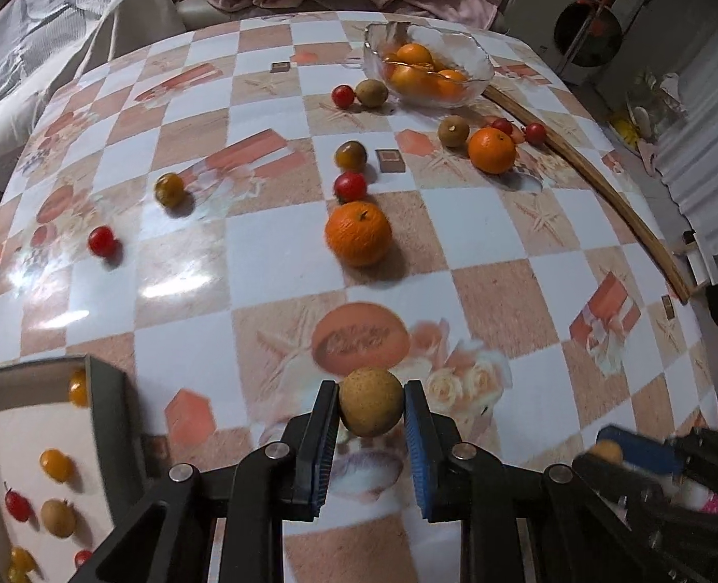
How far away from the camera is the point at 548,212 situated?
0.23 m

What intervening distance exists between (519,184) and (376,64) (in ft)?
0.53

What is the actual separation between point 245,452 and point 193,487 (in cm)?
9.2

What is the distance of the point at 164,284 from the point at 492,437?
21.5cm

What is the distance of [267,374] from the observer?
16.0cm

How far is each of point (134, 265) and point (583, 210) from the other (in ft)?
1.20

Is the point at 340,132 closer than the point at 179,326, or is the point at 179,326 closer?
the point at 179,326

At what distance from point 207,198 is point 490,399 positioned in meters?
0.22

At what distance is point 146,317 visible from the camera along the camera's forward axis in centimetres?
16.3

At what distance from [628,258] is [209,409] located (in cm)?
35.8

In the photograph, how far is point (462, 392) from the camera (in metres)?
0.17

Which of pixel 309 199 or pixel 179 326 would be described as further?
pixel 309 199

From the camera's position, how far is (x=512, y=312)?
0.19m

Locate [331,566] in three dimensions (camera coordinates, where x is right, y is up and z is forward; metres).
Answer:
(-0.017, -0.144, 0.123)

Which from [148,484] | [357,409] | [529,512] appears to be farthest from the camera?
[148,484]

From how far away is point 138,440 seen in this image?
0.444 feet

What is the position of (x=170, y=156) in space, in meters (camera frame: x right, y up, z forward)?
(-0.152, 0.110, 0.209)

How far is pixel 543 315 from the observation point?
19.0cm

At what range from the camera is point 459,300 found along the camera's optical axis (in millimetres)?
187

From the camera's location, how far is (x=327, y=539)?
5.09 inches

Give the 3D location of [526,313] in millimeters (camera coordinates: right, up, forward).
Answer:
(109, -13, 189)

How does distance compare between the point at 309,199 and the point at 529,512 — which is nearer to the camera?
the point at 529,512

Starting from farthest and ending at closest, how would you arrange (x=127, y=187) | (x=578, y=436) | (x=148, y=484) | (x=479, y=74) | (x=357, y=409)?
(x=479, y=74) → (x=127, y=187) → (x=578, y=436) → (x=148, y=484) → (x=357, y=409)
